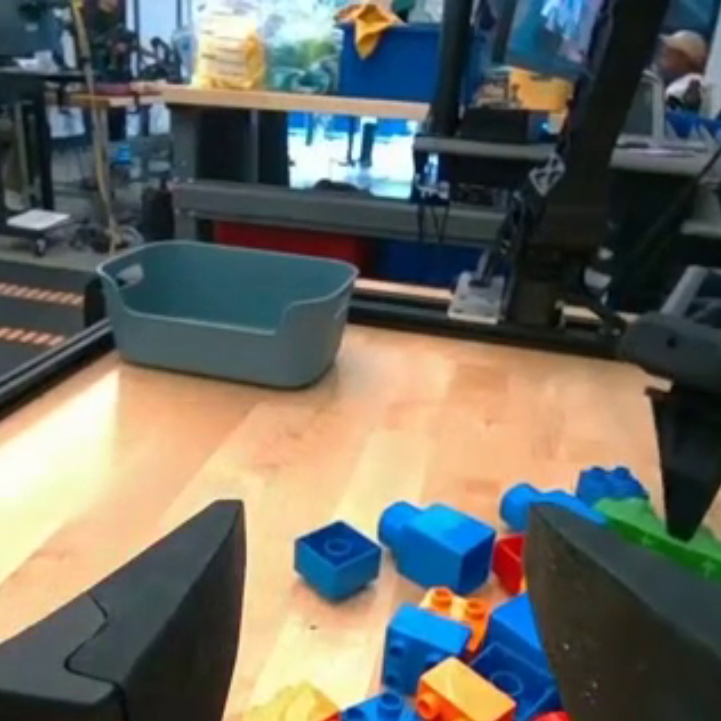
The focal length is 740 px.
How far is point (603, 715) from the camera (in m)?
0.082
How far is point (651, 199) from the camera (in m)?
1.054
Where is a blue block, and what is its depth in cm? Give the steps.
Pixel: (338, 557)
Opposite edges: (312, 534), (364, 585)
Size in pixels = √((364 - 312)² + (585 - 534)²) = 73 px
Actual size ≈ 3.6 cm
Depth = focal length × actual size / size in pixels = 740 × 3.6 / 73 = 36.5 cm
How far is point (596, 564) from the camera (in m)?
0.081
